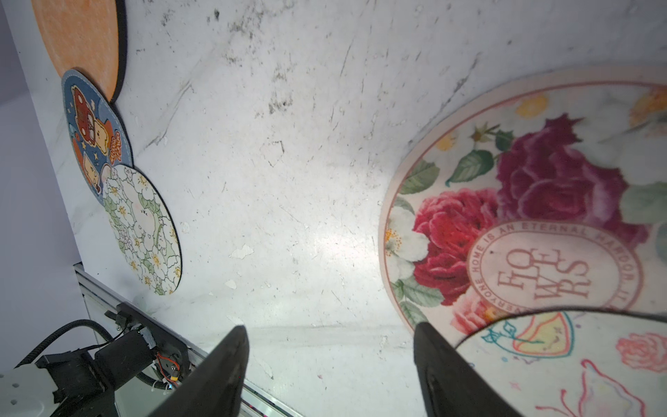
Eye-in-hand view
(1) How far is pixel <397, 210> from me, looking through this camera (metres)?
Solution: About 0.152 metres.
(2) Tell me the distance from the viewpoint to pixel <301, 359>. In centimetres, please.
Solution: It's roughly 23.1 centimetres from the lens.
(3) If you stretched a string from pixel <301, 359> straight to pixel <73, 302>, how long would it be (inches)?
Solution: It comes to 25.1 inches.
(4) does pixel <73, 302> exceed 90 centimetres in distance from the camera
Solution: No
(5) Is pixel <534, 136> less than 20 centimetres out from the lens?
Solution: Yes
